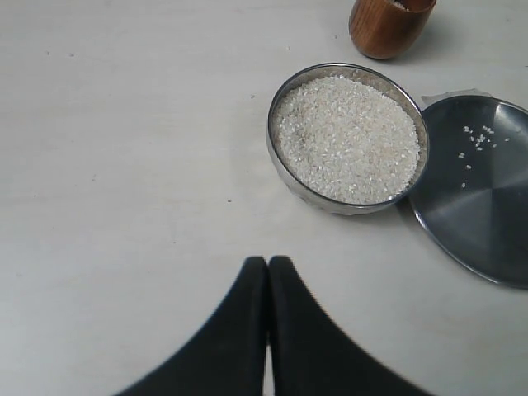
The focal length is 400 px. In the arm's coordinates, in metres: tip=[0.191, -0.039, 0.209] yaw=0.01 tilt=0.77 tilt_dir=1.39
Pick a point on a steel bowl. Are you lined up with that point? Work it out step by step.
Steel bowl: pixel (358, 73)
Where the gripper would land, going straight down: (213, 325)
Gap right in the image: about 0.115 m
Gap up in the image: about 0.214 m
Image right, in the arm's axes = (cos(yaw), sin(yaw)) = (cos(0.01), sin(0.01)) = (1.000, 0.010)
Image up, in the arm's axes = (-sin(yaw), cos(yaw)) = (-0.010, 1.000)
Move = gap right * image right + gap up * image up = 0.115 * (1.000, 0.010) + 0.214 * (-0.010, 1.000) = (0.113, 0.215) m
Goal = tip + move = (0.191, -0.039) + (0.113, 0.215) = (0.304, 0.176) m
Distance to move = sqrt(0.113^2 + 0.215^2) = 0.243 m
Lined up (within 0.02 m)? 0.243 >= 0.02, so no
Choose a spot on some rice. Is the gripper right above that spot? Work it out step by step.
Rice: pixel (347, 140)
Where the gripper would land, going straight down: (213, 325)
Gap right in the image: about 0.106 m
Gap up in the image: about 0.151 m
Image right, in the arm's axes = (cos(yaw), sin(yaw)) = (cos(0.01), sin(0.01)) = (1.000, 0.010)
Image up, in the arm's axes = (-sin(yaw), cos(yaw)) = (-0.010, 1.000)
Move = gap right * image right + gap up * image up = 0.106 * (1.000, 0.010) + 0.151 * (-0.010, 1.000) = (0.104, 0.152) m
Goal = tip + move = (0.191, -0.039) + (0.104, 0.152) = (0.295, 0.113) m
Distance to move = sqrt(0.104^2 + 0.152^2) = 0.184 m
Lined up (within 0.02 m)? 0.184 >= 0.02, so no
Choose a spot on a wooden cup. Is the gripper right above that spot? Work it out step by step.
Wooden cup: pixel (384, 29)
Where the gripper would land, going straight down: (213, 325)
Gap right in the image: about 0.151 m
Gap up in the image: about 0.278 m
Image right, in the arm's axes = (cos(yaw), sin(yaw)) = (cos(0.01), sin(0.01)) = (1.000, 0.010)
Image up, in the arm's axes = (-sin(yaw), cos(yaw)) = (-0.010, 1.000)
Move = gap right * image right + gap up * image up = 0.151 * (1.000, 0.010) + 0.278 * (-0.010, 1.000) = (0.148, 0.280) m
Goal = tip + move = (0.191, -0.039) + (0.148, 0.280) = (0.339, 0.241) m
Distance to move = sqrt(0.148^2 + 0.280^2) = 0.317 m
Lined up (within 0.02 m)? 0.317 >= 0.02, so no
